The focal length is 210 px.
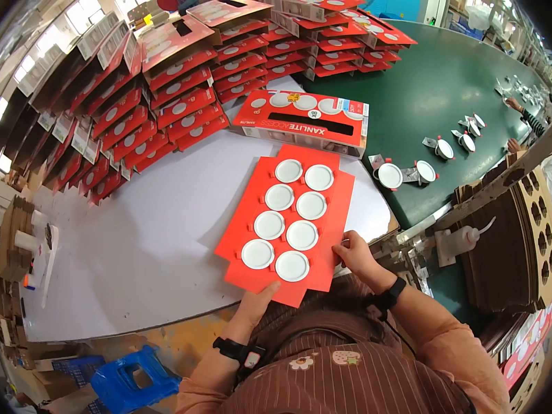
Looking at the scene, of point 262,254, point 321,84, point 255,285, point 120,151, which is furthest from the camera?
point 321,84

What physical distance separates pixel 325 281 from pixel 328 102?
1.669 feet

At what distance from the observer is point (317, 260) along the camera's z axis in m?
0.45

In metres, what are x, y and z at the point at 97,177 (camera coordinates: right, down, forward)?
(-0.535, -0.094, 0.467)

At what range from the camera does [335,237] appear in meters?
0.47

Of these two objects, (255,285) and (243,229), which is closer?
(255,285)

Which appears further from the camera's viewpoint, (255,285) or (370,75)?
(370,75)

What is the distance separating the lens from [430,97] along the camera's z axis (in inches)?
28.30

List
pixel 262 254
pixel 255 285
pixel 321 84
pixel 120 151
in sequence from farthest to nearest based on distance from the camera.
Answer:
pixel 321 84 → pixel 120 151 → pixel 262 254 → pixel 255 285

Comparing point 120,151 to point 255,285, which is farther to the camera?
point 120,151

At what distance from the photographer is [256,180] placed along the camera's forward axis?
21.91 inches

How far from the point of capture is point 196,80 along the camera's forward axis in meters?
0.45

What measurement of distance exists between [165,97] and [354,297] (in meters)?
0.70

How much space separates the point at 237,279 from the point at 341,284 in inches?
10.08

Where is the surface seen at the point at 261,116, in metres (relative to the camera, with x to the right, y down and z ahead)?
(-0.042, -0.269, 0.593)

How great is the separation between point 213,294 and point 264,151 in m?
0.42

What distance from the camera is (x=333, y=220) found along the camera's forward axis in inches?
19.25

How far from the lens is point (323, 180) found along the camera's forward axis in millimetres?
522

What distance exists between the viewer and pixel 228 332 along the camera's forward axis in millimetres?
355

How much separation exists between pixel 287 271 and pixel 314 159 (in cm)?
30.2

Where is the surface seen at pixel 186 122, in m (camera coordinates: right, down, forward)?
(-0.263, -0.254, 0.556)

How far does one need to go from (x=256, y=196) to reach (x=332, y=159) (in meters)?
0.23

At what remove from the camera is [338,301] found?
0.47 m
